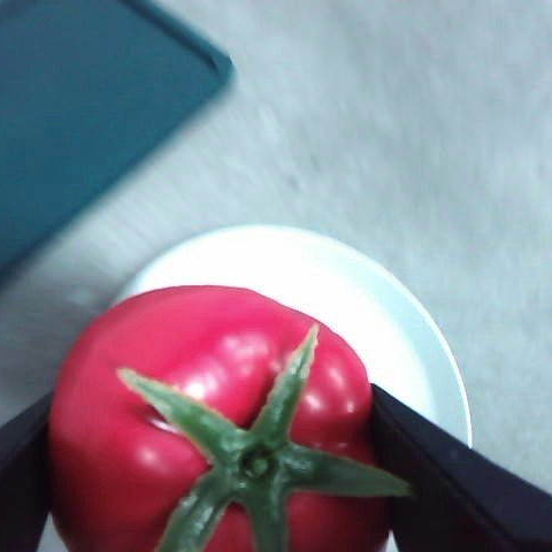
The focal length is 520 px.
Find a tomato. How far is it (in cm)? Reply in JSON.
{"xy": [217, 344], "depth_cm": 9.4}
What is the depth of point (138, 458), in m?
0.084
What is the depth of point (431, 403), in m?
0.274
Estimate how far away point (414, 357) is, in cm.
28.4
